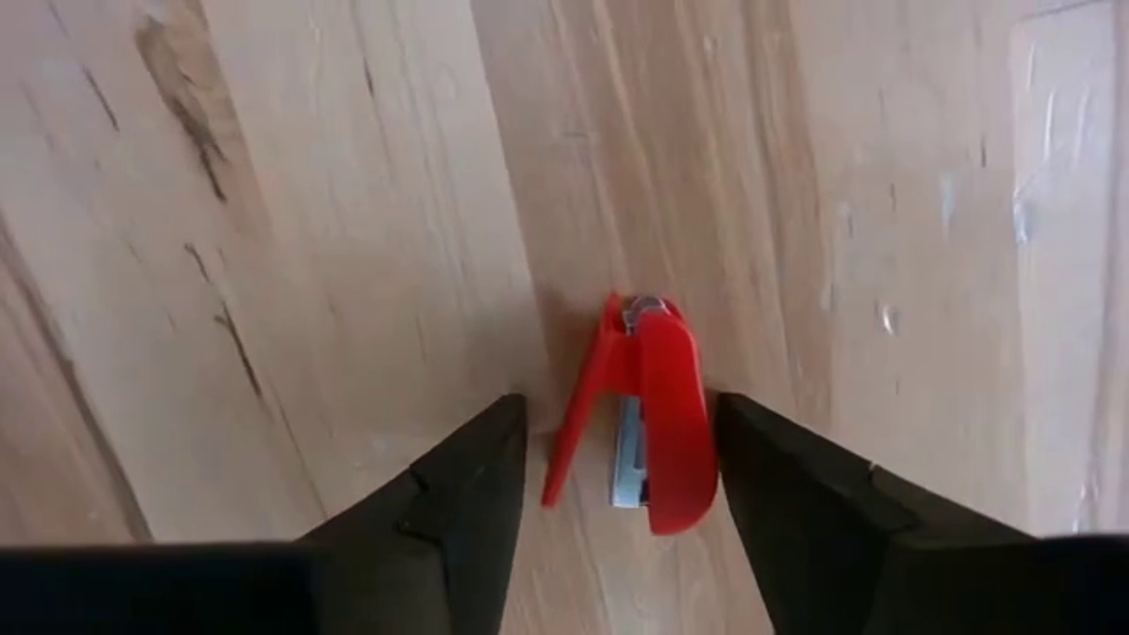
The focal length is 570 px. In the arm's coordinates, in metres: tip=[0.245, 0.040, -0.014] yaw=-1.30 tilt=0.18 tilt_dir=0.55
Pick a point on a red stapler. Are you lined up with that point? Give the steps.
Red stapler: at (644, 415)
Spot straight below the gripper: (629, 413)
Gap right in the image ≈ 0.002 m
Gap up in the image ≈ 0.004 m
Image right, in the arm's axes = (cos(yaw), sin(yaw)) = (cos(-1.30), sin(-1.30)) = (0.267, -0.964)
Image up, in the arm's axes = (-sin(yaw), cos(yaw)) = (0.964, 0.267)
Move = gap right × image right + gap up × image up = 0.002 × (0.267, -0.964) + 0.004 × (0.964, 0.267) = (0.004, -0.001) m
Target = tip + move = (0.245, 0.040) + (0.004, -0.001) = (0.249, 0.039) m
Distance to move = √(0.004² + (-0.001)²) = 0.004 m
Lined up (within 0.02 m)? 0.004 < 0.02, so yes
